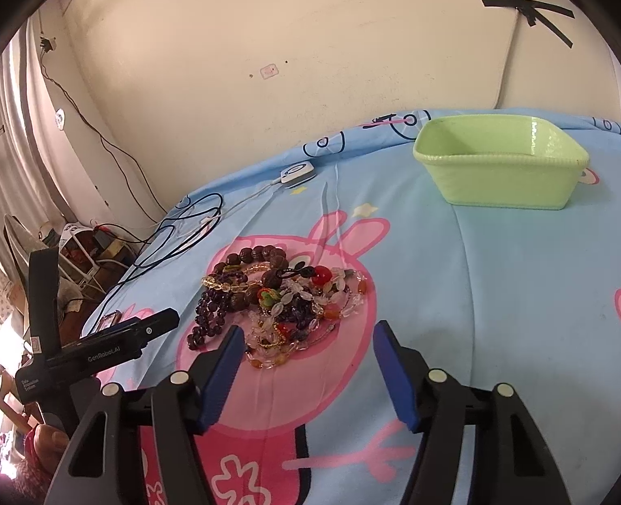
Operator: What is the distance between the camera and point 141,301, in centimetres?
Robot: 32.0 cm
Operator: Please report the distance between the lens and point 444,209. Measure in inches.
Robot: 8.0 in
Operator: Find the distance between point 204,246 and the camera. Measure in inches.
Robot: 14.6 in
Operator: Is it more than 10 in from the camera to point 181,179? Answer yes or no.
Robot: yes
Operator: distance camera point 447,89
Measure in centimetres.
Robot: 30.7 cm
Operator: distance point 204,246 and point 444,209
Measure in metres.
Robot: 0.337 m
